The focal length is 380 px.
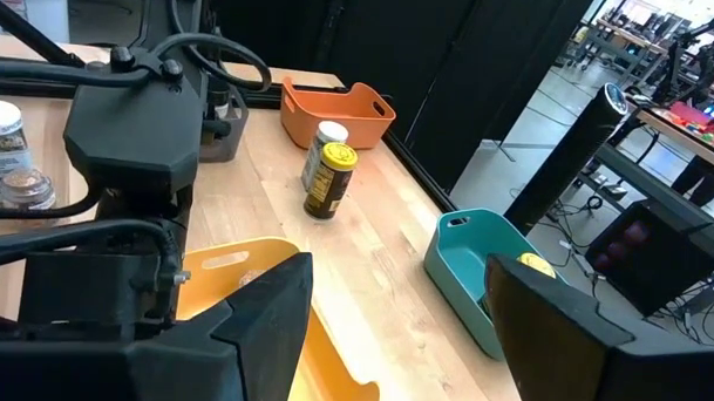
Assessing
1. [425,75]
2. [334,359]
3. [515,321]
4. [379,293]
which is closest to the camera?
[515,321]

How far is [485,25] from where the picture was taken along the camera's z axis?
158.0cm

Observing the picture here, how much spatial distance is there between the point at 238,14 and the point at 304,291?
1.541 meters

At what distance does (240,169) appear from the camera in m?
0.585

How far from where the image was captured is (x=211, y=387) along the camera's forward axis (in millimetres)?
51

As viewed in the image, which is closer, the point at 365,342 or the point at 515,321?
the point at 515,321

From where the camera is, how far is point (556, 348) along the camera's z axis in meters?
0.072

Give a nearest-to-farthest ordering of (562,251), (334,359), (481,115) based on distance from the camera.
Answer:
(334,359), (481,115), (562,251)

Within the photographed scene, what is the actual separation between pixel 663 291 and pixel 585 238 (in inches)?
22.72

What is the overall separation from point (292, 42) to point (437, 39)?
1.924ft

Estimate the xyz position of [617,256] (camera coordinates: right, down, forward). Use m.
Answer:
(1.542, 0.330, 2.200)

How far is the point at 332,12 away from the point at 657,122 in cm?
207.3

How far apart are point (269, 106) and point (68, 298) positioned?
627 millimetres

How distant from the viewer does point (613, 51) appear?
458.4 cm

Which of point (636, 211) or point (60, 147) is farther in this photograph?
point (636, 211)

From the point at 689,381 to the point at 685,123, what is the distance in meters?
3.073

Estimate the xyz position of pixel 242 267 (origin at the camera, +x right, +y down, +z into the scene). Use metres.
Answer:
(-0.120, 0.070, 0.397)

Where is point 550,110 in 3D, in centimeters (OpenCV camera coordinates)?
(215.6, -100.0, 416.9)

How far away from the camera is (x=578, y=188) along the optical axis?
3052 mm

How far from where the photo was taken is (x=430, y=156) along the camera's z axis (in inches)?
80.11

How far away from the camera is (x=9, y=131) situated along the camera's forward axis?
365 millimetres

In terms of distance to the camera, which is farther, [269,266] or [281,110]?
[281,110]

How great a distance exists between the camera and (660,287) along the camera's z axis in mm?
2034
